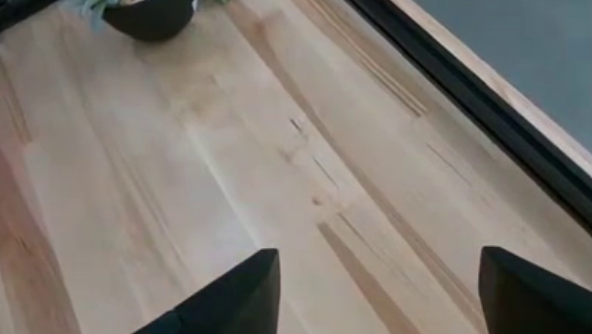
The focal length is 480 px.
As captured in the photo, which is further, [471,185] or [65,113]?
[65,113]

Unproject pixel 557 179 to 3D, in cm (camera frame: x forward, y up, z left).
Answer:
(30.5, -0.8, -17.6)

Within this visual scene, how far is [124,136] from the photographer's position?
432 mm

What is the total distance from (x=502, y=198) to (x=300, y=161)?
15.2cm

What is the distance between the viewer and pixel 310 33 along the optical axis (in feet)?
1.450

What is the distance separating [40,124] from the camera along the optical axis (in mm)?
465

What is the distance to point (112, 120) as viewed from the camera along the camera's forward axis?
1.463 ft

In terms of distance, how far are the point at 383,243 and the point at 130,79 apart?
0.953 feet

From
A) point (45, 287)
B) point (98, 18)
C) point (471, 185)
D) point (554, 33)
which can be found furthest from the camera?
point (554, 33)

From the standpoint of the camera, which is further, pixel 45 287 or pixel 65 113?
pixel 65 113

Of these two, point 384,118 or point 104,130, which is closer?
point 384,118

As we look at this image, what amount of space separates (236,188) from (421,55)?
0.184 metres

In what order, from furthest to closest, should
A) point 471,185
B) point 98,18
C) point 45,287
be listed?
point 98,18 > point 45,287 > point 471,185

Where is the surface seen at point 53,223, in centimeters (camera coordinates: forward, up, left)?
(40.3, -4.7, 19.5)

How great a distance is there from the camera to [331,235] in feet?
1.106

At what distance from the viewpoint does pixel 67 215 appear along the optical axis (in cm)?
40.4

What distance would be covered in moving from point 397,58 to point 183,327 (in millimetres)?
367

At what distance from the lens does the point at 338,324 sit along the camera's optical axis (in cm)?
30.4

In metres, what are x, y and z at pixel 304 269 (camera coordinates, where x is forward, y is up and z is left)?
(0.329, -0.071, -0.007)

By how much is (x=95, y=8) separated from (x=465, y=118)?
12.44 inches

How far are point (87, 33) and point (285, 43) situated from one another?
8.65 inches

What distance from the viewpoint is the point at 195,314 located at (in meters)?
0.074

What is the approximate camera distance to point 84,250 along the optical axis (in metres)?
0.382
